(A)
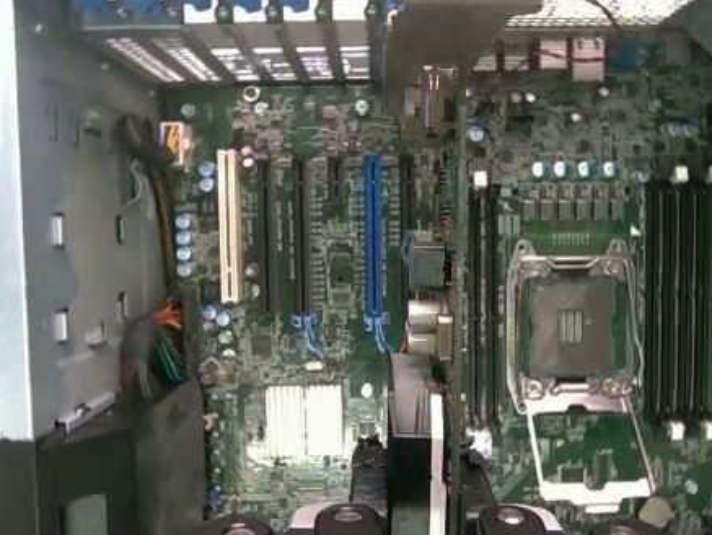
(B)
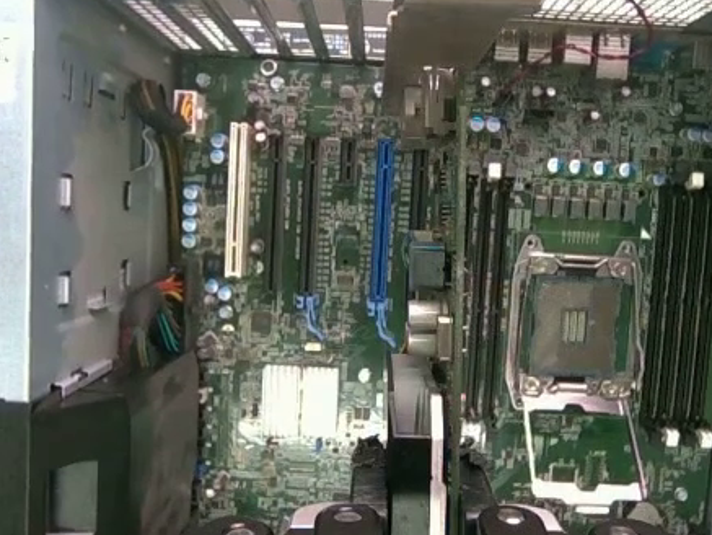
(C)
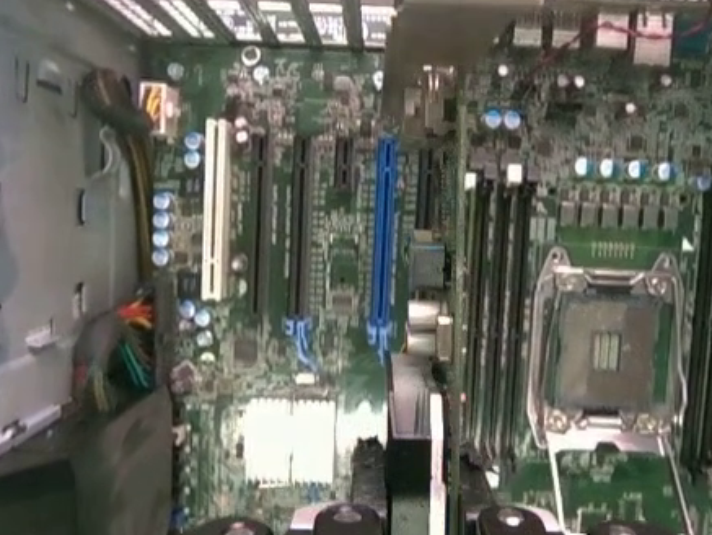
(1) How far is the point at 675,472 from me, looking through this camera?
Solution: 29.7cm.
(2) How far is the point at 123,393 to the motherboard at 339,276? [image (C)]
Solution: approx 11.3cm
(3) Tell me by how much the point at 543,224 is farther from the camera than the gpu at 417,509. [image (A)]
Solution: Looks like 24.4cm.
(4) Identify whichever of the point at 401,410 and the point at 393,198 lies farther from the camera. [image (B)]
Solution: Looks like the point at 393,198.
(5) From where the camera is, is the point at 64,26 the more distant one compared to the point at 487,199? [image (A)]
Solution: no
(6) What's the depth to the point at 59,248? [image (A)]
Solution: Around 26.1cm.
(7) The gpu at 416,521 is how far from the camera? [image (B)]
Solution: I'd estimate 12.6cm.
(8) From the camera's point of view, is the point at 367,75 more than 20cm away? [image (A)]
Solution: yes
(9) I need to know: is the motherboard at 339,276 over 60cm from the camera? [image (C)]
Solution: no
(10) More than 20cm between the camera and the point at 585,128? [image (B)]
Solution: yes
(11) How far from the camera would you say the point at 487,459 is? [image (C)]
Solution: Estimated at 32.3cm.
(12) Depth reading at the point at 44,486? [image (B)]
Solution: Roughly 24.5cm from the viewpoint.
